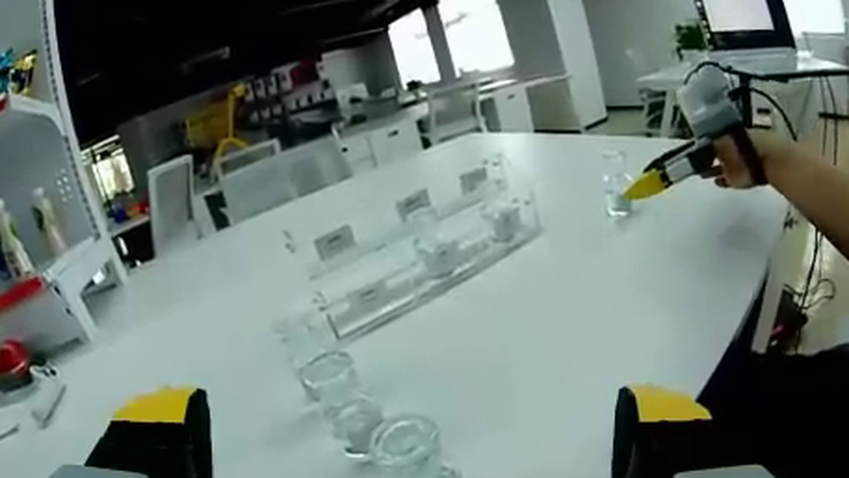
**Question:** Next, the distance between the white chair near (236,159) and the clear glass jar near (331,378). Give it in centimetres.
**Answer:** Approximately 225.4 cm.

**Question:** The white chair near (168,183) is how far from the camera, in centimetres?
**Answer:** Approximately 137.5 cm.

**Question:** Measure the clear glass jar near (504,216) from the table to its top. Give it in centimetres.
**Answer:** Approximately 5.7 cm.

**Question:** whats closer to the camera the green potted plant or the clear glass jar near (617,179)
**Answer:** The clear glass jar.

